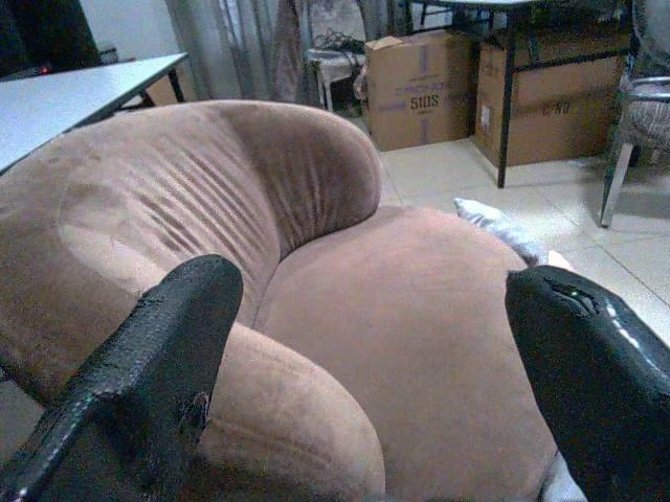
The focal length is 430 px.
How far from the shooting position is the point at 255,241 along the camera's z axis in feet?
2.646

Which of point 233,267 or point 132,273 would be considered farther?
point 132,273

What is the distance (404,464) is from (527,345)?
47.8cm

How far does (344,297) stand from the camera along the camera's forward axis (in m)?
0.758

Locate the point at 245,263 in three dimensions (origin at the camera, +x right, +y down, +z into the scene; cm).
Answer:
(-15.7, 1.8, 74.8)

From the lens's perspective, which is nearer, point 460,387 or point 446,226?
point 460,387

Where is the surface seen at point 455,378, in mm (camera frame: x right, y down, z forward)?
(161, 169, 578)

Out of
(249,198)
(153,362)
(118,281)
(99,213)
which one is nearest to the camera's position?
(153,362)

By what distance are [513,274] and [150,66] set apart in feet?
4.762

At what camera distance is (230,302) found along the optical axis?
99 mm

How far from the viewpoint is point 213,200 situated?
729 mm

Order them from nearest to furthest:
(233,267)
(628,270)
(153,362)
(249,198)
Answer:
(153,362) → (233,267) → (249,198) → (628,270)

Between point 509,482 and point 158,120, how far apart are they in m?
0.757

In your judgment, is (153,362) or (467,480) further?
(467,480)

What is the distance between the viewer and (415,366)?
60.1cm

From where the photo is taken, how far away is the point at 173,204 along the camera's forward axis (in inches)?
25.05

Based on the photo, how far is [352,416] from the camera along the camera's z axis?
0.396 m

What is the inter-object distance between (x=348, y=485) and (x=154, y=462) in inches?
13.12

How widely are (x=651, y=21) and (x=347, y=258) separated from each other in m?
1.204

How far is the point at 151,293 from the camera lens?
0.256ft

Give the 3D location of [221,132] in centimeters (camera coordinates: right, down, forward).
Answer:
(-22.1, -23.2, 83.1)

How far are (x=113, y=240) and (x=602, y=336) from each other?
500 millimetres

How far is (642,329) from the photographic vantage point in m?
0.069
